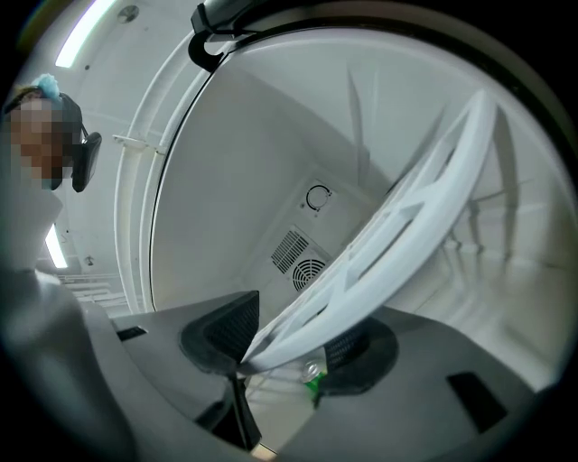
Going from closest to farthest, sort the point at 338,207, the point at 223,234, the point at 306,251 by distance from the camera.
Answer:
the point at 223,234 → the point at 338,207 → the point at 306,251

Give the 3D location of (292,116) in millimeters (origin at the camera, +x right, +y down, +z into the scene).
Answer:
(2, -106, 109)

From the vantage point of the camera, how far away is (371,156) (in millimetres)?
89

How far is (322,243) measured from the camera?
234 mm

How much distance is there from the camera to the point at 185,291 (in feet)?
0.653

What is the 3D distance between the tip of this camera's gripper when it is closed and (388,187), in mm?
137

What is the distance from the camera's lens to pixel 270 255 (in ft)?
0.942

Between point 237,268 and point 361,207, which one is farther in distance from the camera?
point 237,268

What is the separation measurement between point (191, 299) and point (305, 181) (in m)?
0.321

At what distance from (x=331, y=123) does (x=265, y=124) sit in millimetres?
72

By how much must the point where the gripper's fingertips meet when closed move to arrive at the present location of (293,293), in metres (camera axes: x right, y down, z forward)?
(0.014, 0.080, 0.155)

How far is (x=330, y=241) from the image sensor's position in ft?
0.746

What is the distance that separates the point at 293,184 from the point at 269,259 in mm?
163

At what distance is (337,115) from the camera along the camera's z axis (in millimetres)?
70

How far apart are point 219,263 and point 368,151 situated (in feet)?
0.860

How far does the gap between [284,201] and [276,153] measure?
102mm

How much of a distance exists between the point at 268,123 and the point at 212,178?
81 millimetres

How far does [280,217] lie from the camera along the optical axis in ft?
0.881

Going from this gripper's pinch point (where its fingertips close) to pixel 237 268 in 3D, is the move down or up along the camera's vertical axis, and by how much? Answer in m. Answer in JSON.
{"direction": "down", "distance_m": 0.038}

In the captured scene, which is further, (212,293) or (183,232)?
(212,293)

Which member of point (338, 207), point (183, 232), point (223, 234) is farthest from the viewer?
point (338, 207)

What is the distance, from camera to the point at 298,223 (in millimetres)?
255

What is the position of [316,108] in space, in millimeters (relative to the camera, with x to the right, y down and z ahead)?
(19, -84, 76)

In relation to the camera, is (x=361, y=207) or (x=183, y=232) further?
(x=361, y=207)

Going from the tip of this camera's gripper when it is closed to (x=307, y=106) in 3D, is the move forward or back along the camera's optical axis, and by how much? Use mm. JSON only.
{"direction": "back", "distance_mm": 26}

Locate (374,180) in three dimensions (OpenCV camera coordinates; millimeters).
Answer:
(86, -49, 122)

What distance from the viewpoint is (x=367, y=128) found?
6.4 centimetres
